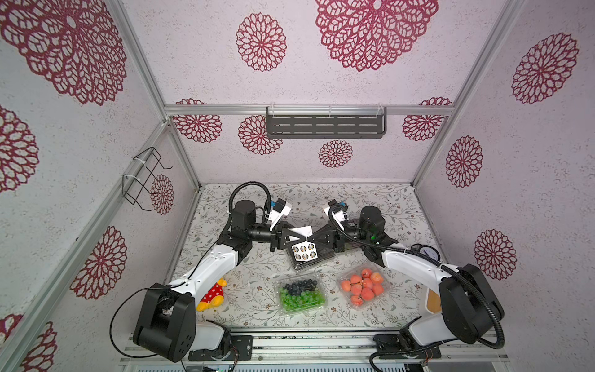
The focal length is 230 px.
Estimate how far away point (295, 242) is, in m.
0.690
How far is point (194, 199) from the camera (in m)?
1.238
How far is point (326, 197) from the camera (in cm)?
118.5
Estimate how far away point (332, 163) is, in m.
1.198
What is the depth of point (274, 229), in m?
0.658
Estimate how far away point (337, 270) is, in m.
0.933
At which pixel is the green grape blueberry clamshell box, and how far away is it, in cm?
(299, 294), 82.4 cm
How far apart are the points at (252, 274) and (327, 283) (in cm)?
29.9
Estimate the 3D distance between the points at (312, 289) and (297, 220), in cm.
34.0
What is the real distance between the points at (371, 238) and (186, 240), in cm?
80.5
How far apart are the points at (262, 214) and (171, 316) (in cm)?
33.0
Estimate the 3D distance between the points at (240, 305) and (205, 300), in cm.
12.4
